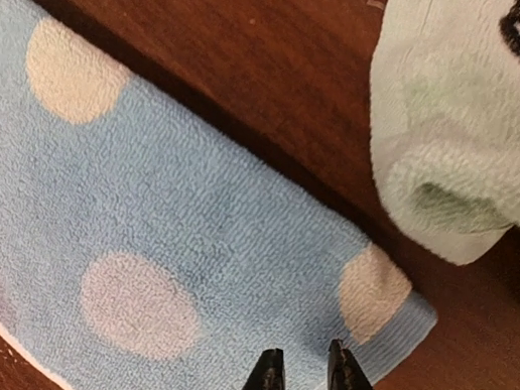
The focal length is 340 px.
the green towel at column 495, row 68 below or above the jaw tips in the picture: Above.
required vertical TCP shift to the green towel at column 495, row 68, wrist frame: 84 mm up.
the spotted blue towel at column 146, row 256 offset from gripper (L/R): 54 mm to the left.
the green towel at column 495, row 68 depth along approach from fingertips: 13 mm.
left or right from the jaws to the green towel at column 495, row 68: Right.
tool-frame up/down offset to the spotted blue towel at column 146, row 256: 21 mm up.
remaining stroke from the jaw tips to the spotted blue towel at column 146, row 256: 24 mm.
